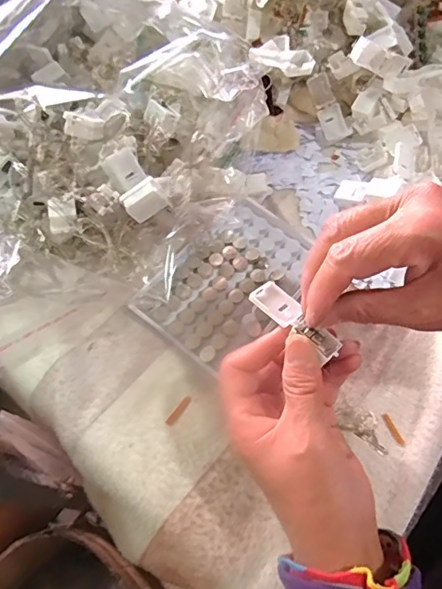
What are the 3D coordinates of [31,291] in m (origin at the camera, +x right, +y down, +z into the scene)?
(-0.138, -0.002, 0.371)

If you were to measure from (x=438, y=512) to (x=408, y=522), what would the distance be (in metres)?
0.379

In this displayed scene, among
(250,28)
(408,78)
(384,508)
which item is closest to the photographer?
(384,508)

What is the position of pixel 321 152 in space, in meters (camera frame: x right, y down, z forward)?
(0.090, -0.126, 0.428)

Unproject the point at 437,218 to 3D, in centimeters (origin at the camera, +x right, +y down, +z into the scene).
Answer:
(9.7, -3.4, 20.9)

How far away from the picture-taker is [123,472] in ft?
1.024

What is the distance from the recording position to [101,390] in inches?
13.25

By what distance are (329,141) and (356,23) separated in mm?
94

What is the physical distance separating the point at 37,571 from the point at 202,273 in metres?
0.696

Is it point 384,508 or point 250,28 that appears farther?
point 250,28

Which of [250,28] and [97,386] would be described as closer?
[97,386]

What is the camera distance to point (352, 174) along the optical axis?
1.345ft

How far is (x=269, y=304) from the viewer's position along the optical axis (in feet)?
0.887

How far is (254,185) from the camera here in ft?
1.311

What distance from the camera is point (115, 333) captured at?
35.7 centimetres

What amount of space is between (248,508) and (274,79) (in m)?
0.335

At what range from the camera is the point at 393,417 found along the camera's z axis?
31.8cm

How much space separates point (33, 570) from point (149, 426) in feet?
2.038

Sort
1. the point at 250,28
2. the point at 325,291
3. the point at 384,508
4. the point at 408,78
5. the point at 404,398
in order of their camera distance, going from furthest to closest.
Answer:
the point at 250,28
the point at 408,78
the point at 404,398
the point at 384,508
the point at 325,291

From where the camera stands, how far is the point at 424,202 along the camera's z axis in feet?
0.701

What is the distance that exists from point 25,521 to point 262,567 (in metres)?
0.639

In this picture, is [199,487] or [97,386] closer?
[199,487]

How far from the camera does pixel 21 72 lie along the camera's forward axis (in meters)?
0.429
